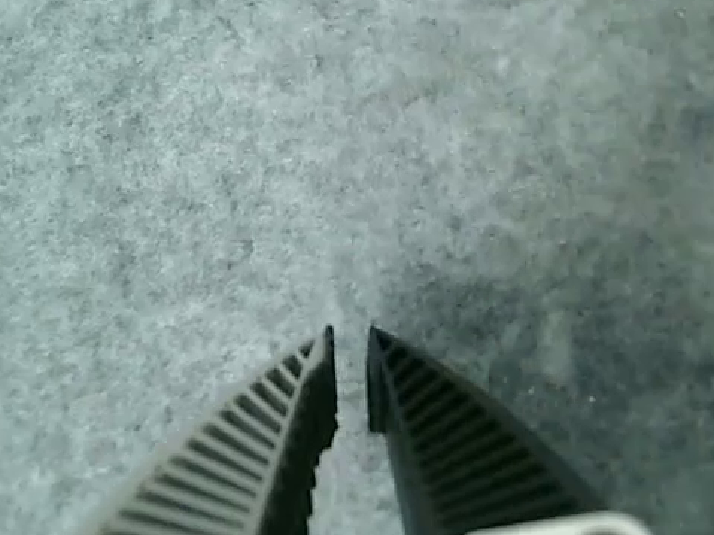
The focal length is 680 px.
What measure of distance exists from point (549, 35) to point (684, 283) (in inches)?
2.33

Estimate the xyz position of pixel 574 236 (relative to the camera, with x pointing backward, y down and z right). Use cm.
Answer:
(-13.9, -0.6, 4.5)

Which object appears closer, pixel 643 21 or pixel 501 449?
pixel 501 449

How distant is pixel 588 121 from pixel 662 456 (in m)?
0.07

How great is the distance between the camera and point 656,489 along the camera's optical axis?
133 mm

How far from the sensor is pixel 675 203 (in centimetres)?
13.5

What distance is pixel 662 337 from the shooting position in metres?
0.14

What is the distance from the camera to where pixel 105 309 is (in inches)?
6.27

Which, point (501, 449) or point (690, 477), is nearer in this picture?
point (501, 449)

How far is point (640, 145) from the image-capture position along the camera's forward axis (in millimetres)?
137

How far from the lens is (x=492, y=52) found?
14.5 centimetres

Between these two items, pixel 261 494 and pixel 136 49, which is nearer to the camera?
pixel 261 494

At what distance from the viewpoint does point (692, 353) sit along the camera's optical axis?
134mm

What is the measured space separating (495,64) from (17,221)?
11.7cm

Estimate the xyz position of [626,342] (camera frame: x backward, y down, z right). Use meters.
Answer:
(-0.136, 0.015, 0.054)

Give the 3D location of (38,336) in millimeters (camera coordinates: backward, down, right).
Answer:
(-161, 16, -74)

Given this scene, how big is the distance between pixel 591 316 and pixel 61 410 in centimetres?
11.9

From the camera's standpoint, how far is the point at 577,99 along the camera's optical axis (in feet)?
0.46

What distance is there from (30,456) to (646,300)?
13.9cm

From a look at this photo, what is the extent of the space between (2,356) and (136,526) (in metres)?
0.10

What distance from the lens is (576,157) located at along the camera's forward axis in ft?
0.46
